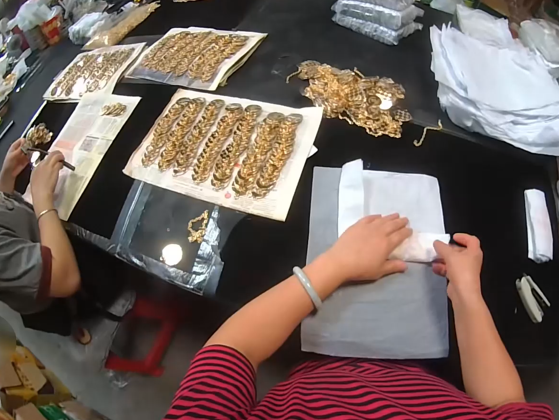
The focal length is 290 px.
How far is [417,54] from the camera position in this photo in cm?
74.2

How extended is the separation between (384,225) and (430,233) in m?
0.099

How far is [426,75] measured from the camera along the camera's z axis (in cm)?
68.7

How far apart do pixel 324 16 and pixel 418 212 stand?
2.367ft

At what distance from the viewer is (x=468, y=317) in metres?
0.335

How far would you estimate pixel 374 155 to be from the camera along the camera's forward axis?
576 millimetres

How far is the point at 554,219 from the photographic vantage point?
1.543 ft

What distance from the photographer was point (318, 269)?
42.4 cm

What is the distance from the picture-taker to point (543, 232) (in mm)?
430

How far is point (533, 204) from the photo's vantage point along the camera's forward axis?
46.0 cm

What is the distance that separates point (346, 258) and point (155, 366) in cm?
103.1

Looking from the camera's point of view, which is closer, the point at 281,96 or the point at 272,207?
the point at 272,207

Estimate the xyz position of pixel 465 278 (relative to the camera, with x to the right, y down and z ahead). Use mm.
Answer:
(268, 101, 357)

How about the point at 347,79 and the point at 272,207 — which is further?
the point at 347,79

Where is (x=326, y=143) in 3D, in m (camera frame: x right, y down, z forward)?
(0.095, -0.135, 0.581)

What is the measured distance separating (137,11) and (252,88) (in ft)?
2.749

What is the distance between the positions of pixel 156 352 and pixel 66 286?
0.706m

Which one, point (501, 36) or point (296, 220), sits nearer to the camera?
point (296, 220)

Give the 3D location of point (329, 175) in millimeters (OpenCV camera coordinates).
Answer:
(95, -67, 556)

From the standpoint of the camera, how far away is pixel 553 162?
1.687ft

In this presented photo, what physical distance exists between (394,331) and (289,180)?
0.329m
